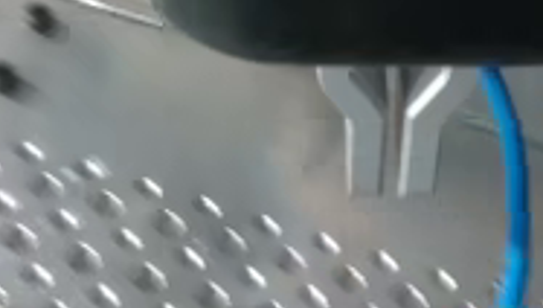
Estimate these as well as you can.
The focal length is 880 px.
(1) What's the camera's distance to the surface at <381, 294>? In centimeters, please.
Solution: 28.0 cm
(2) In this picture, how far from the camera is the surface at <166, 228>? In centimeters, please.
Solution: 28.2 cm
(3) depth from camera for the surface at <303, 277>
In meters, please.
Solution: 0.279 m
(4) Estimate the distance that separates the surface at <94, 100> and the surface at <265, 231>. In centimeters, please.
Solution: 7.6 cm
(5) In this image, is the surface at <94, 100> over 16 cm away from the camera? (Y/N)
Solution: Y
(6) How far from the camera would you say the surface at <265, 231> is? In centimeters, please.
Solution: 28.7 cm
